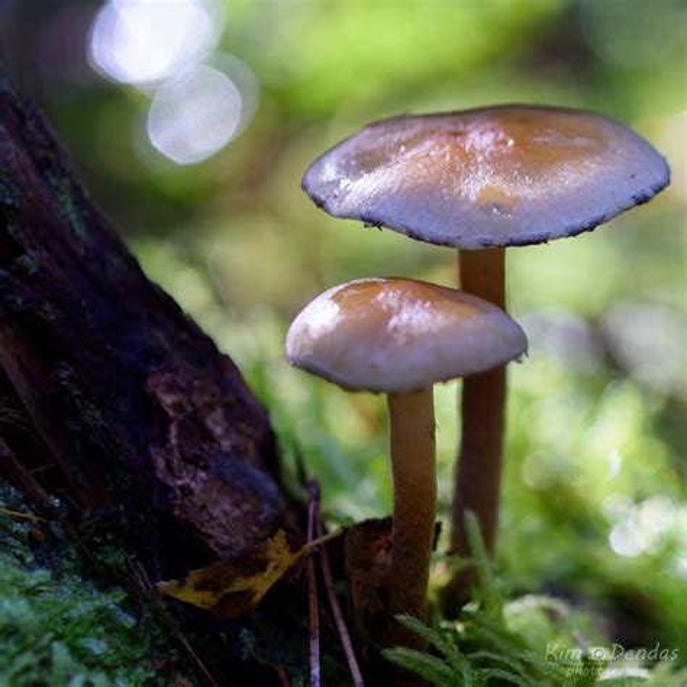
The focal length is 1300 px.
How far is the tall mushroom near <486, 218> from where the picture was taken? No need to be exact.
Answer:
6 inches
How far is the dry brown leaf near <239, 577> from where the picture was taken? No need to be exact.
Answer:
7 inches
How far is the surface at <552, 189> from where the picture was taken? No need to be exact.
Answer:
7 inches
How far is the surface at <151, 590> from where the picture was taken? No need to be exact.
Answer:
7 inches
How far is the surface at <358, 364> from where the picture was taken? No need to be exact.
Answer:
6 inches
How far is the mushroom stem near <480, 425> from where the picture was taken? No need to be exact.
Answer:
8 inches
If I'm looking through this camera, how far away is the surface at <84, 381>? No need to be exact.
Answer:
7 inches
Using depth, how far is the mushroom stem near <480, 425> from the dry brown leaf near <239, 577>? No need to be exact.
Answer:
2 inches
